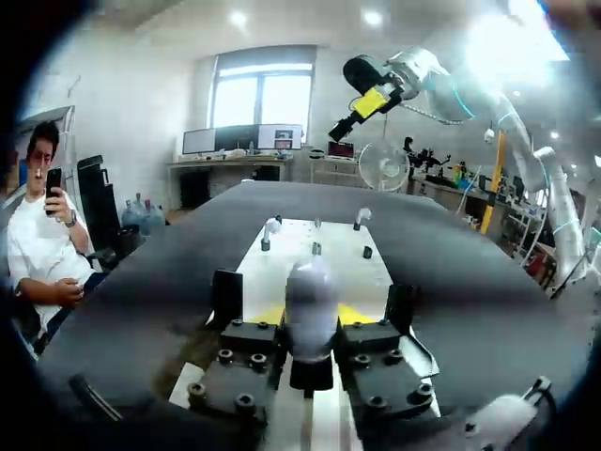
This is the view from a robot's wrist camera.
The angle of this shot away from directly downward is 68 deg.
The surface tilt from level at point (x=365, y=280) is 1 deg.
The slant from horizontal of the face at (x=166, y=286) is 0 deg.
